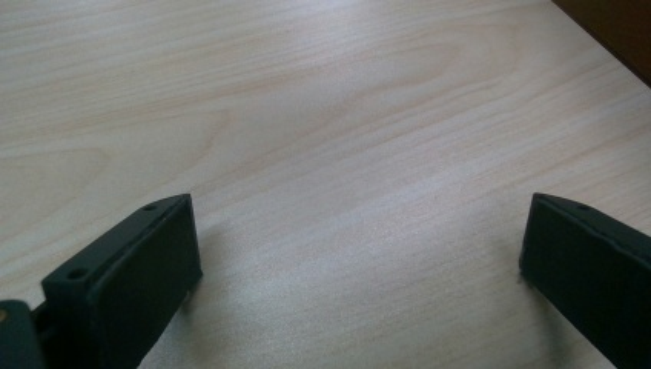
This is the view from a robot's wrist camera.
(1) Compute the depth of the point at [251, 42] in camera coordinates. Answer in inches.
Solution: Roughly 5.5 inches
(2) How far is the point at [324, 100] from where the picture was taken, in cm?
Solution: Roughly 12.6 centimeters
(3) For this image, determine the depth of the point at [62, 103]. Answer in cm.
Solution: Roughly 12.7 centimeters
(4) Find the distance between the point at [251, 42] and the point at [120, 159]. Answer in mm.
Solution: Roughly 70 millimeters
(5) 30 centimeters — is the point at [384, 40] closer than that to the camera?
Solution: Yes
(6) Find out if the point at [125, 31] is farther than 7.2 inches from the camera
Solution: No
